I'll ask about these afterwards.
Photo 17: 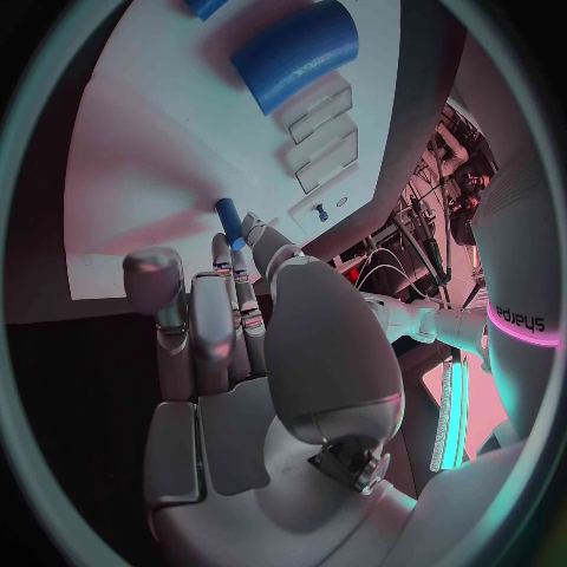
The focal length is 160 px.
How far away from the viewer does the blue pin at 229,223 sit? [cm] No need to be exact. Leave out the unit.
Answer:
13
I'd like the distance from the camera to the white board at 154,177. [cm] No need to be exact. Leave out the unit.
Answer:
8
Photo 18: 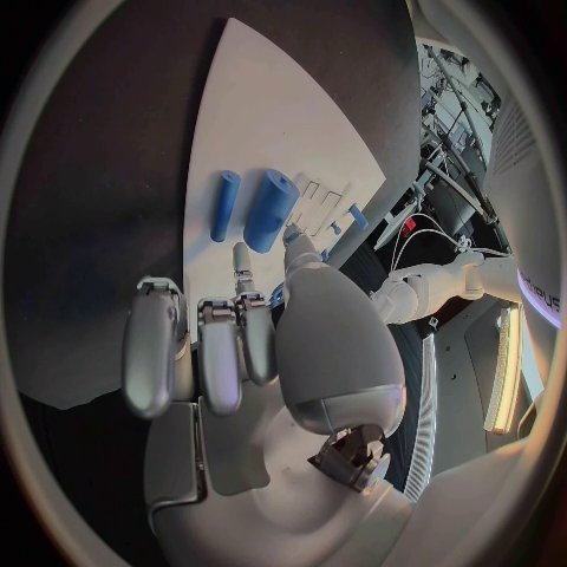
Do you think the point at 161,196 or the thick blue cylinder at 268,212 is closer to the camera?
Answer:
point at 161,196
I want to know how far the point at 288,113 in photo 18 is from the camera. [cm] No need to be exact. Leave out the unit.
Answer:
9
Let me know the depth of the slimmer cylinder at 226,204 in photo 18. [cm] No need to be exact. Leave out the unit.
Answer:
11
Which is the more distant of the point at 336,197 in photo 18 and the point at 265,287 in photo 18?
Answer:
point at 265,287 in photo 18
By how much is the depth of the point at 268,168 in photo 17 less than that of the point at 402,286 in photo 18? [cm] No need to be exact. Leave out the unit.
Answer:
17
